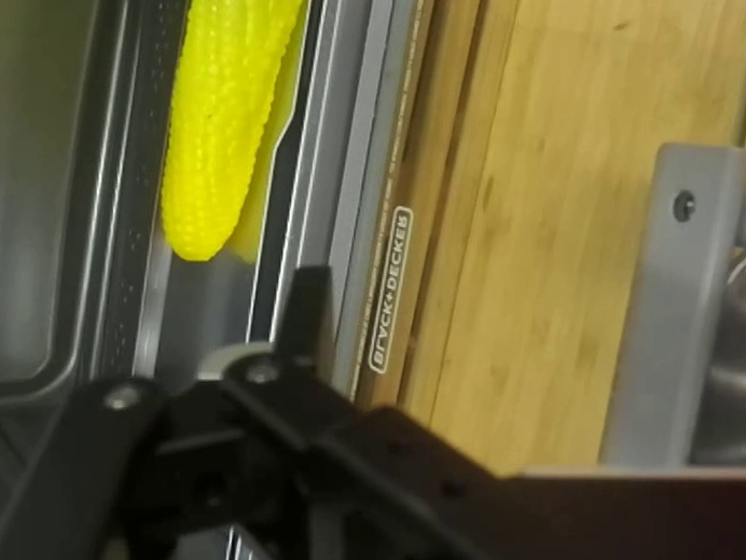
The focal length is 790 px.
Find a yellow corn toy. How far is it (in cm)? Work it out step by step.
Position in the image: (233, 93)
Opposite edges: (172, 87), (271, 106)
Span in pixels = sqrt((271 - 172)^2 + (106 - 87)^2) = 101 px
Physical span ≈ 4.7 cm
Distance = focal length * physical span / span in pixels = 790 * 4.7 / 101 = 36.8 cm
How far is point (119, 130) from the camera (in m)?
0.501
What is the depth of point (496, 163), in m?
0.343
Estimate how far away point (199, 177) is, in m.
0.375
